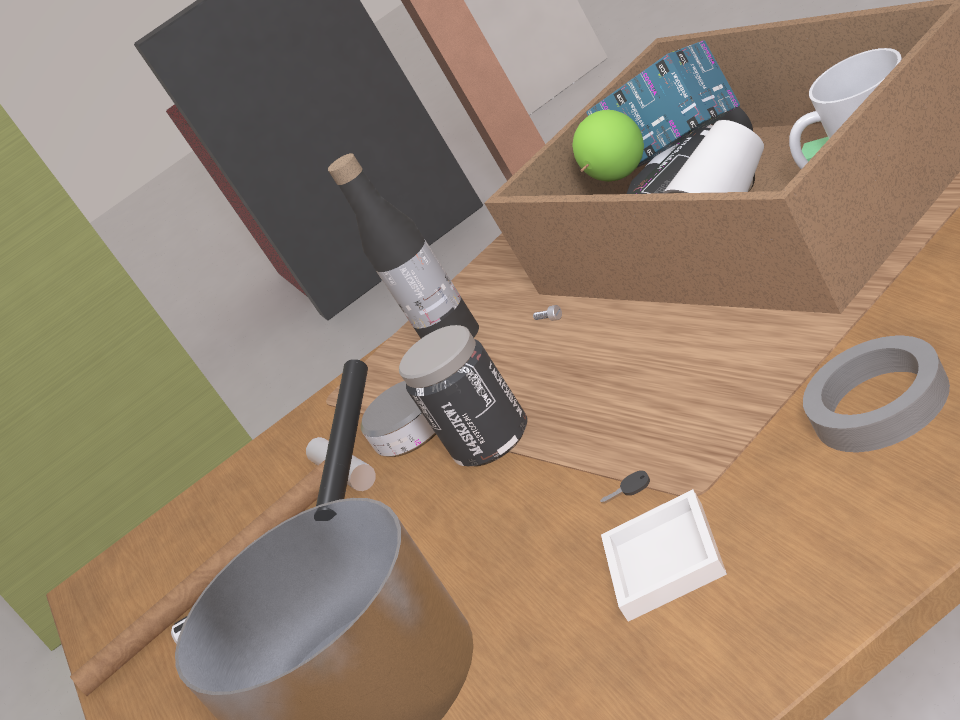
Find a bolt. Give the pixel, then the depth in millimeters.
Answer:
(549, 313), 1498 millimeters

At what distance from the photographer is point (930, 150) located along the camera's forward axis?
1.31 meters

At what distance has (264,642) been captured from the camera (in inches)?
48.20

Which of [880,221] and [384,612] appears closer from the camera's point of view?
[384,612]

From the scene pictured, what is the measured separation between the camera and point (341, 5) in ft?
11.60

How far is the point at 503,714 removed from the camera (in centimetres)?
107.0

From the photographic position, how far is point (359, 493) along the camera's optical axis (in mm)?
1433

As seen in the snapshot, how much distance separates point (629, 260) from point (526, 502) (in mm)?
277

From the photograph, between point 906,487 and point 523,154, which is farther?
point 523,154

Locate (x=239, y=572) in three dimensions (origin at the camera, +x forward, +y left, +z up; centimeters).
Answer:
(120.9, 19.5, -17.2)

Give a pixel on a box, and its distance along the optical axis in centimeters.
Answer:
(673, 98), 146.6 centimeters

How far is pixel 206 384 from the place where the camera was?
3.06 m

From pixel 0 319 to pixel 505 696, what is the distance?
6.684 ft

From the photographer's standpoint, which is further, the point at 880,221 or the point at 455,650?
the point at 880,221

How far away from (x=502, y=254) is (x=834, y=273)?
53.2 cm

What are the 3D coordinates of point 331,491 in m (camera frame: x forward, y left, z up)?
(1.213, 0.121, -0.107)

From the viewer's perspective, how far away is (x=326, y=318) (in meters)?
3.73

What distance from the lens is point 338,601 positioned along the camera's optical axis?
49.14 inches

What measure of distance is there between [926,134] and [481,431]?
0.47 m
